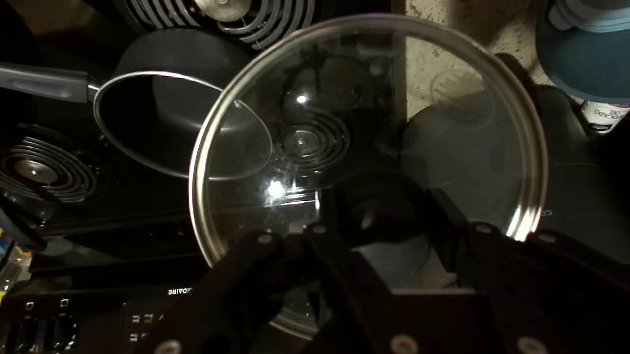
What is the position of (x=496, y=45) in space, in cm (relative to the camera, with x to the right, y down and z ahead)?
(23.6, -17.5, 47.6)

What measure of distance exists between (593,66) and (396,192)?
0.426 meters

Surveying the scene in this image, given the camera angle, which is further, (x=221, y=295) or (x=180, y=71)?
(x=180, y=71)

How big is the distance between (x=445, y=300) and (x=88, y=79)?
1.353 ft

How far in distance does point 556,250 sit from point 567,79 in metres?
0.421

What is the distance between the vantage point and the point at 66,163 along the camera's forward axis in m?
0.587

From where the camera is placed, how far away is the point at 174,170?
0.507m

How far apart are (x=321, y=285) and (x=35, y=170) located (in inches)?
26.66

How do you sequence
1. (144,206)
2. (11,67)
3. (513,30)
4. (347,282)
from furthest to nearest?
(144,206), (513,30), (11,67), (347,282)

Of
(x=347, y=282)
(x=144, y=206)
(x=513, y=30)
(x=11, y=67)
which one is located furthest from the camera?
(x=144, y=206)

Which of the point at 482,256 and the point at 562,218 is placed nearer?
the point at 482,256

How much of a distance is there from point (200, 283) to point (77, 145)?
57.8 cm

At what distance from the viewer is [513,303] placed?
0.269 ft

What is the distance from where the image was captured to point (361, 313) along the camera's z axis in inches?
3.07

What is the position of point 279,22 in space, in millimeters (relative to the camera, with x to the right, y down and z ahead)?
(-41, -169, 392)

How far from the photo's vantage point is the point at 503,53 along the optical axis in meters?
0.485

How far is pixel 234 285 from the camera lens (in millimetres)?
96

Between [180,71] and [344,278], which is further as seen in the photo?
[180,71]

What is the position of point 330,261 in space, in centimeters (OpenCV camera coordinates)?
(0.4, 2.3, 10.0)

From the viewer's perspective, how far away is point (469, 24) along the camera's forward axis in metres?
0.455

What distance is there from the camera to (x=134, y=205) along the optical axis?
0.688 metres

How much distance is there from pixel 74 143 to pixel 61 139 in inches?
0.69

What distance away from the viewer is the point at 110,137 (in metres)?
0.422
